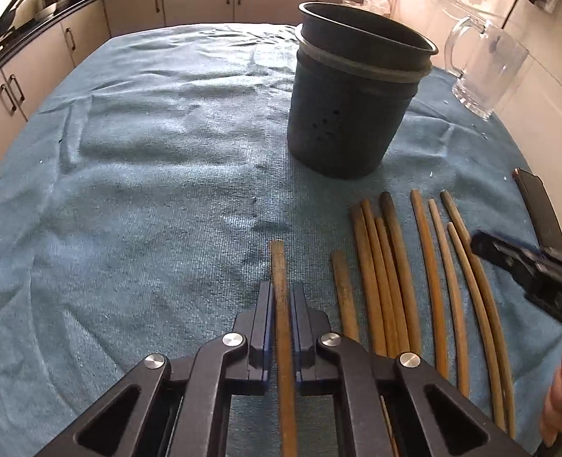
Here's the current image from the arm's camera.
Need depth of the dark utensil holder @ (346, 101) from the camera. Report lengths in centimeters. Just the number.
11.9
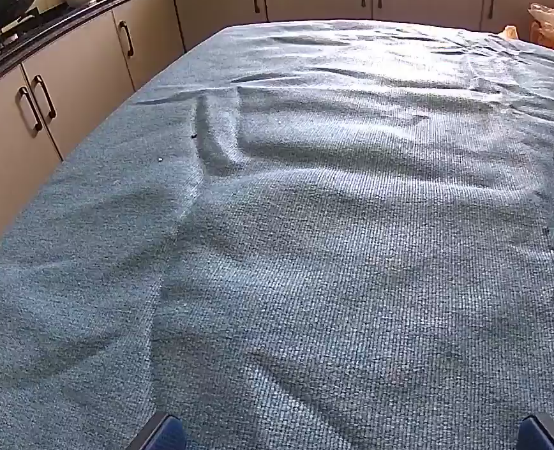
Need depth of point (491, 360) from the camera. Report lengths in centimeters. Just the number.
11.1
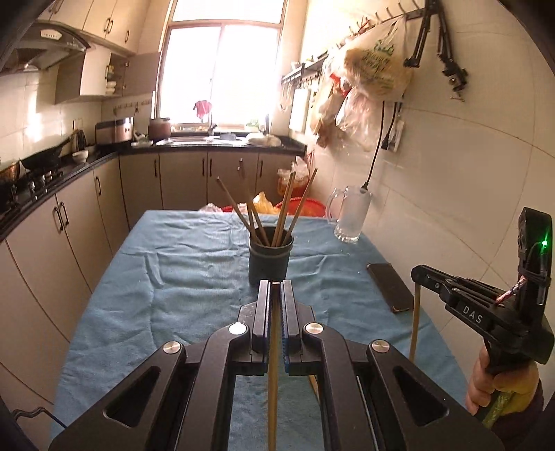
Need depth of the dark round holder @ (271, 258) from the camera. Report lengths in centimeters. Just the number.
37.1
